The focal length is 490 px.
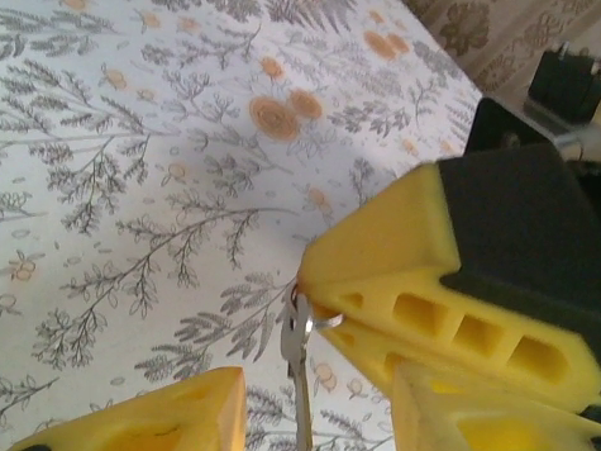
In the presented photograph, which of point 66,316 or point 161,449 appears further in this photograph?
point 66,316

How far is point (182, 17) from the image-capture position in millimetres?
348

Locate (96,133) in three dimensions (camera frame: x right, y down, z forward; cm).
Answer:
(-10.6, -4.8, 25.5)

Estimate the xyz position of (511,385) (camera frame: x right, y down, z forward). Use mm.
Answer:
(41, 31, 96)

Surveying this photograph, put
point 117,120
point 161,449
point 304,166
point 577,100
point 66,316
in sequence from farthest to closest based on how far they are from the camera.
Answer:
point 304,166, point 117,120, point 66,316, point 577,100, point 161,449

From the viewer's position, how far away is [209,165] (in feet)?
0.940

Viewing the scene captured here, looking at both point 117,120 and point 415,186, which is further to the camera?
point 117,120

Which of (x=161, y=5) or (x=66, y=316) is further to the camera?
(x=161, y=5)

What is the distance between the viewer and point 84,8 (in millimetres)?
299

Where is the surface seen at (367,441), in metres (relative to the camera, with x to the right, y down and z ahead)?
(0.033, 0.107, 0.246)

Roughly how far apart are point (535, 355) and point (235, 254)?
18.7cm

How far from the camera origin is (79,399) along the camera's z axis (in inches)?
7.42

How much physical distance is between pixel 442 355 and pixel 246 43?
32.6 cm

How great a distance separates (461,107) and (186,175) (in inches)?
14.30

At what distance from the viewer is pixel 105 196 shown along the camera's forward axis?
23.9cm

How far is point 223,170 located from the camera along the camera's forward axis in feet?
0.951

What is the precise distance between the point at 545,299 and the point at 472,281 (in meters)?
0.012

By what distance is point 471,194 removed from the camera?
10.1 centimetres

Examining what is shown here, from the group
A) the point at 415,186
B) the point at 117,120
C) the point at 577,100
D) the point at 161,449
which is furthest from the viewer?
the point at 117,120

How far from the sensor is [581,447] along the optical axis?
6.2 centimetres

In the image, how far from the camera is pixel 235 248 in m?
0.265

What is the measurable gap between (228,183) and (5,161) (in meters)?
0.112

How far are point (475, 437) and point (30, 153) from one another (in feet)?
0.747
